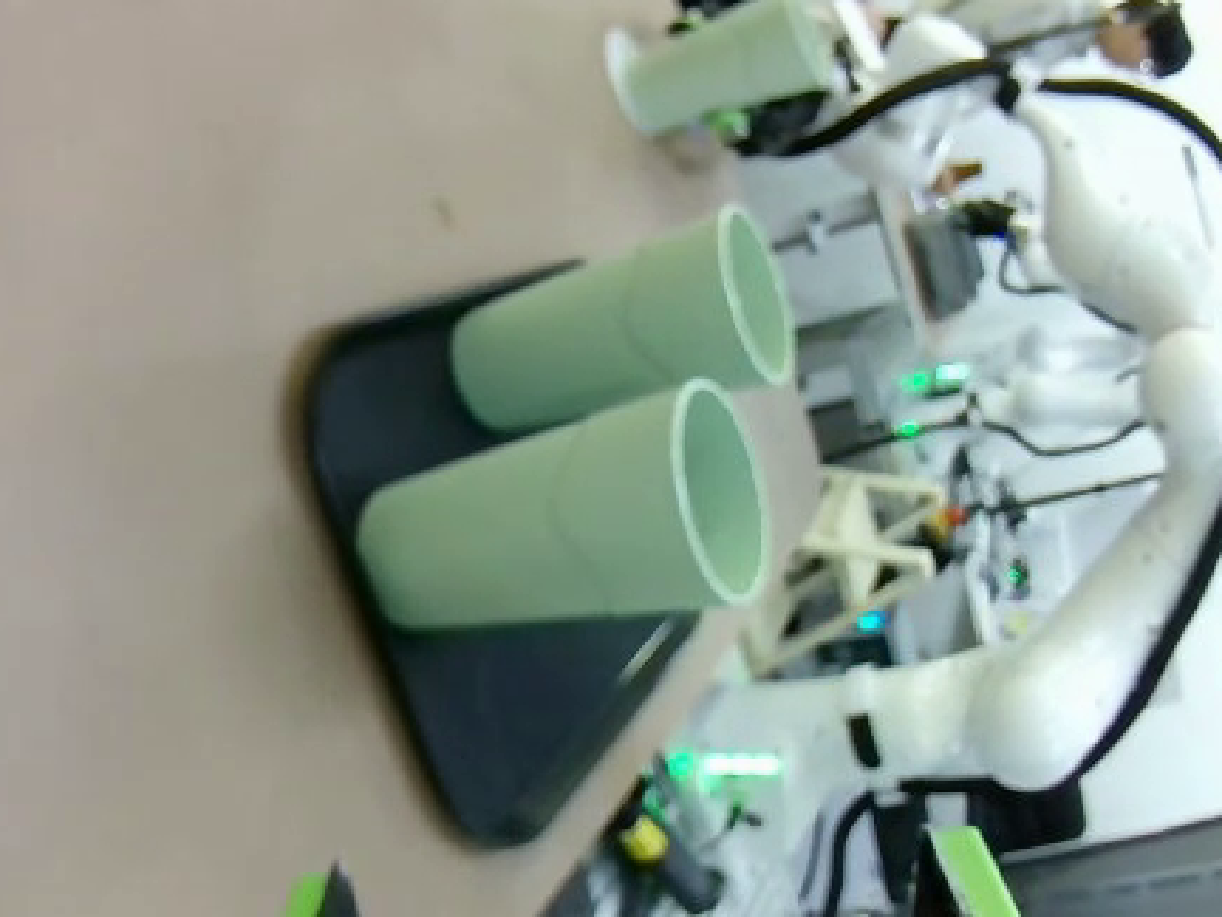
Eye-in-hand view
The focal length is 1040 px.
Query: Depth estimate for the cup at (618, 513), please. In m, please. No need to be exact.
Result: Looks like 0.37m.
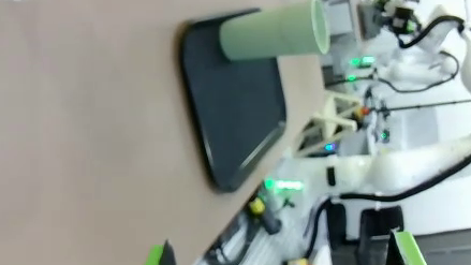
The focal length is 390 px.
Query: Depth estimate for the cup at (295, 29), please. In m, please. No need to be exact.
Result: Looks like 0.56m.
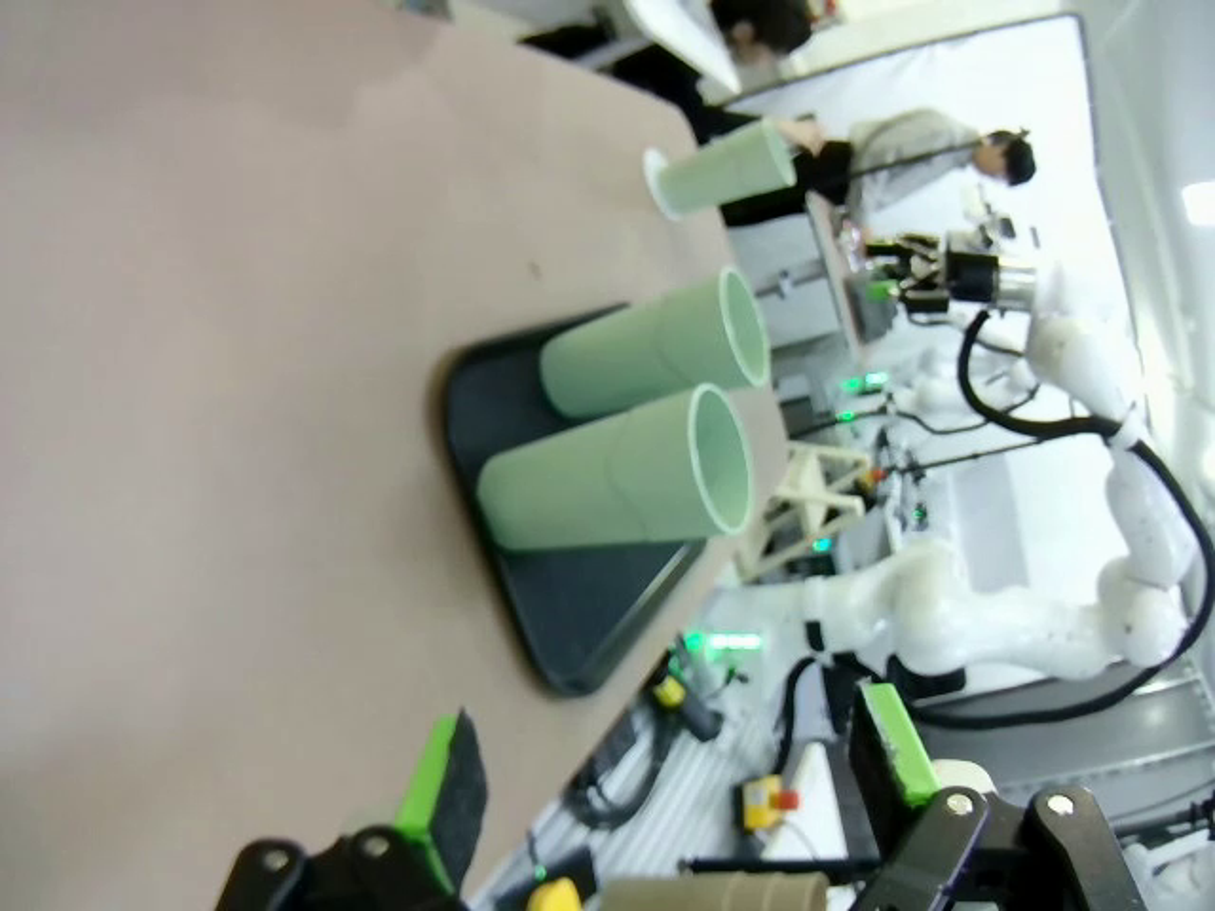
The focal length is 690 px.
Query: Depth estimate for the cup at (652, 473), please. In m, please. No need to be exact.
Result: Looks like 0.37m.
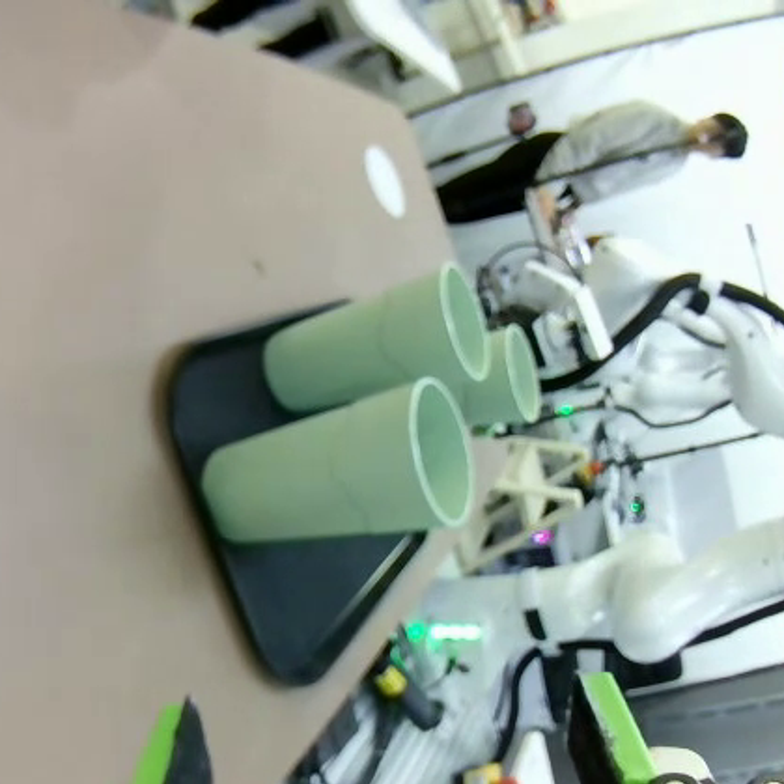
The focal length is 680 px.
Query: Depth estimate for the cup at (378, 465), please. In m, please. No need to be exact.
Result: Looks like 0.37m.
